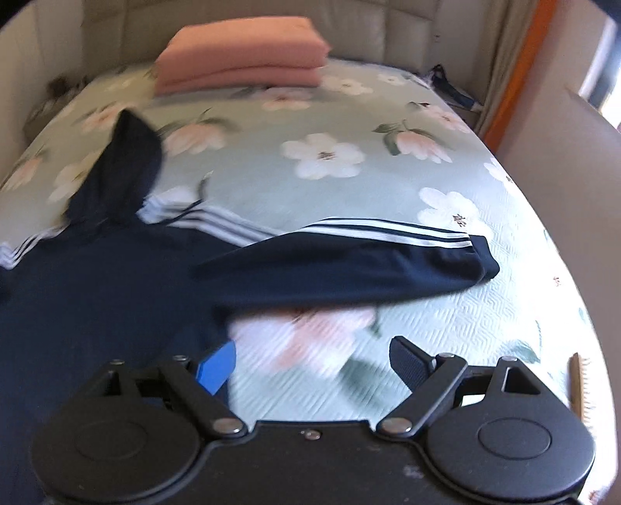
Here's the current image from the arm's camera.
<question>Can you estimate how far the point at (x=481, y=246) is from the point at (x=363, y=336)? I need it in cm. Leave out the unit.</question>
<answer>32</answer>
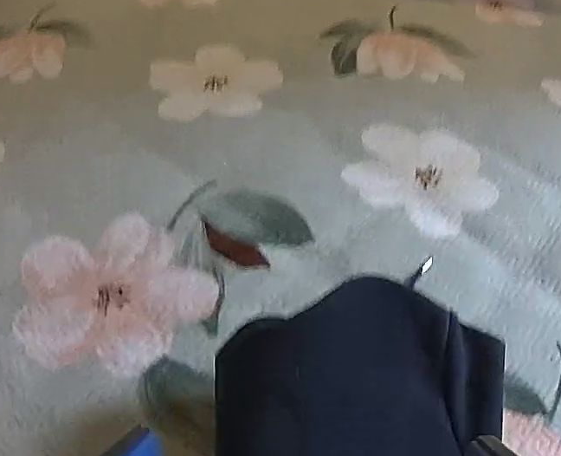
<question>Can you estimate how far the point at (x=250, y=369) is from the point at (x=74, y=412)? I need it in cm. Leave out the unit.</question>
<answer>19</answer>
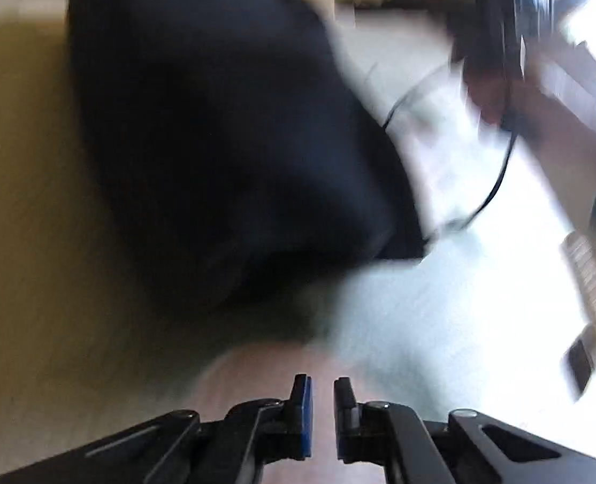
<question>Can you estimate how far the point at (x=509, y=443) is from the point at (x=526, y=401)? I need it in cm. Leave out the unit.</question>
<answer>37</answer>
